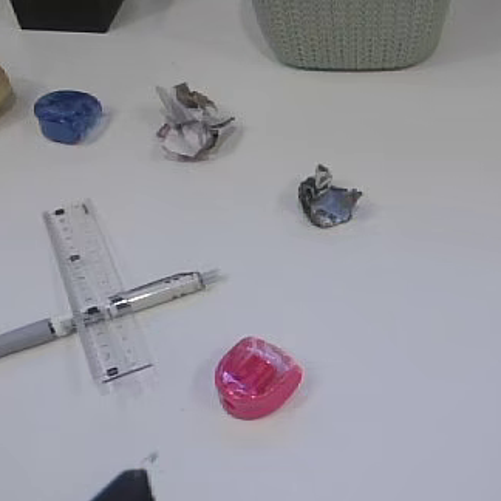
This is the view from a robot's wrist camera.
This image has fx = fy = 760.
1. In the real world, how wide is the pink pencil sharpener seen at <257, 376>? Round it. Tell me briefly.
I'd estimate 0.04 meters.
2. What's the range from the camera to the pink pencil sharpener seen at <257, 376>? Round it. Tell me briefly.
Somewhere near 0.38 meters.
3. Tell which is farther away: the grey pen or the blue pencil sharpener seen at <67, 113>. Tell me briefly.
The blue pencil sharpener is further away.
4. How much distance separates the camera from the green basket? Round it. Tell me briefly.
The green basket sits about 0.52 meters away.
